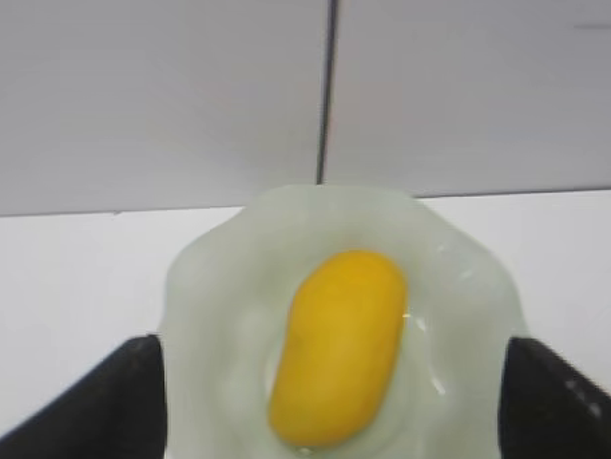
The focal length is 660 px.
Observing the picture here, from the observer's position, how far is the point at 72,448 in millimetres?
83

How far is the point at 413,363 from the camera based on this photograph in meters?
0.40

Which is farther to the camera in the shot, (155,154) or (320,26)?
(155,154)

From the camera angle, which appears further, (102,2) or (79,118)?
(79,118)

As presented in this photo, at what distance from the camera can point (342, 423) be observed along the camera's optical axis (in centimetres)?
34.5

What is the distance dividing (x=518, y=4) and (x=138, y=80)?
18.3cm

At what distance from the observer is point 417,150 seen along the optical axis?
39.9 centimetres

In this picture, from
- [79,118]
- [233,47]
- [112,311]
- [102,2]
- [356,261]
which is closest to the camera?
[102,2]

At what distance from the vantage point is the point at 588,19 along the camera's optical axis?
0.31 metres

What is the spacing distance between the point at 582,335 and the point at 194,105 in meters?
0.27

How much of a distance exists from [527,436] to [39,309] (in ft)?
1.18

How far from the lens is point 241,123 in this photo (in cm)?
36.0

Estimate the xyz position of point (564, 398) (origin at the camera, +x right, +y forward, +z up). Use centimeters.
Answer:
(3.7, 9.4, -2.4)

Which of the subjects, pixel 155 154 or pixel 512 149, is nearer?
pixel 155 154

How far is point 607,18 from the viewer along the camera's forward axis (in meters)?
0.31

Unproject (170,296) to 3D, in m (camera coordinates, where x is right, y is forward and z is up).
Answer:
(-0.073, 0.358, -0.036)

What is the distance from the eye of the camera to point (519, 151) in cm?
41.4

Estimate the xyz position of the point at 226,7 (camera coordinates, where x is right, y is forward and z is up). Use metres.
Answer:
(-0.034, 0.284, 0.096)

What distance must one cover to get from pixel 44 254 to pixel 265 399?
0.555ft

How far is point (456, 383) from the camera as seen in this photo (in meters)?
0.38

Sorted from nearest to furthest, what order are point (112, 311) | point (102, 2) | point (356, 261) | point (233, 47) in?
point (102, 2) < point (233, 47) < point (356, 261) < point (112, 311)

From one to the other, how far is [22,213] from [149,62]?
0.17 meters

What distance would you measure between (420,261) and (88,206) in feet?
0.70
